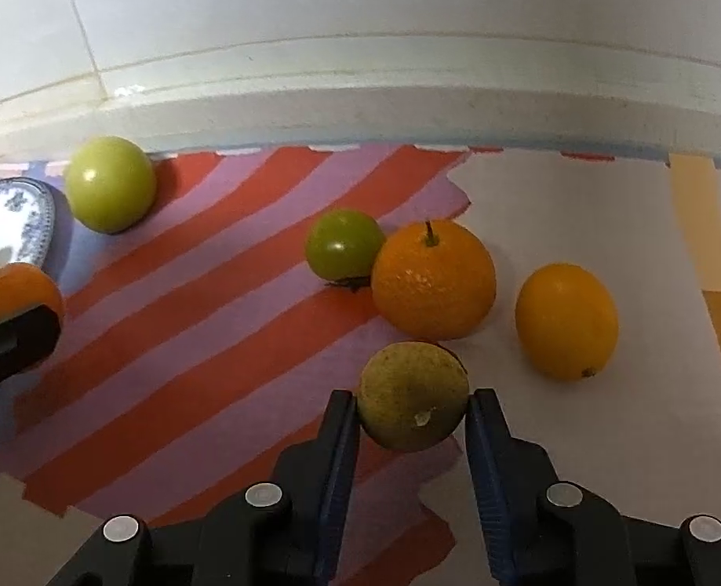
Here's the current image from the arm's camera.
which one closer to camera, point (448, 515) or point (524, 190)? point (448, 515)
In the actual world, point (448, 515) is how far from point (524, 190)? 5.4 inches
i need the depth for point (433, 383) 4.2 inches
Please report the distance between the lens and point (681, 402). 5.1 inches
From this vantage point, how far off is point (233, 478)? 5.5 inches
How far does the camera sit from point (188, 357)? 6.7 inches
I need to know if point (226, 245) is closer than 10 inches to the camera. yep
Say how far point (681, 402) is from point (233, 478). 5.7 inches
